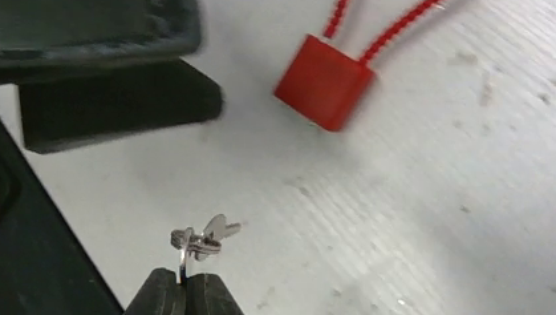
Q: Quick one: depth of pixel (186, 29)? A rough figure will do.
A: Roughly 125 millimetres.
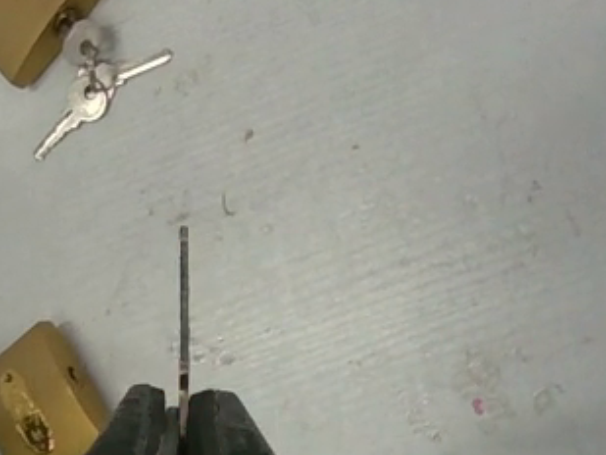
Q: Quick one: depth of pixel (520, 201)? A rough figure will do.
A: Roughly 300 millimetres.
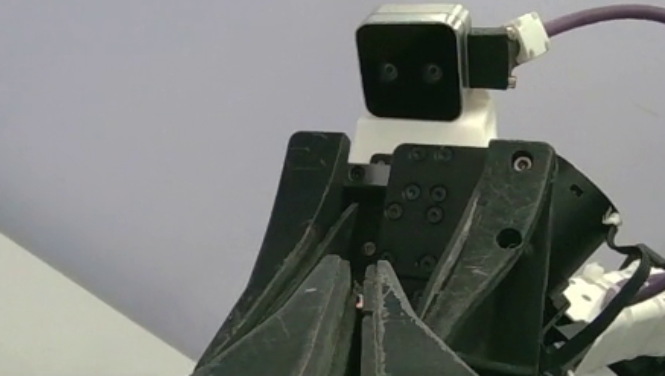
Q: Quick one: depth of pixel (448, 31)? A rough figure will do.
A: Roughly 244 millimetres.
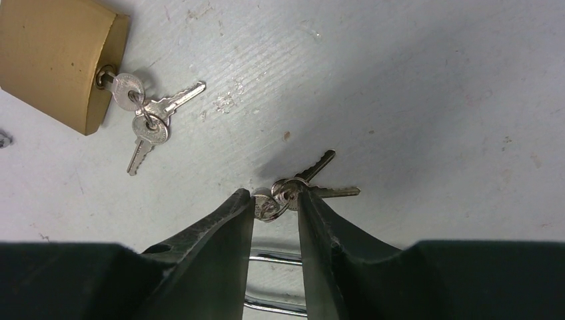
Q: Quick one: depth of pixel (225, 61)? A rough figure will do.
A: Roughly 142 millimetres.
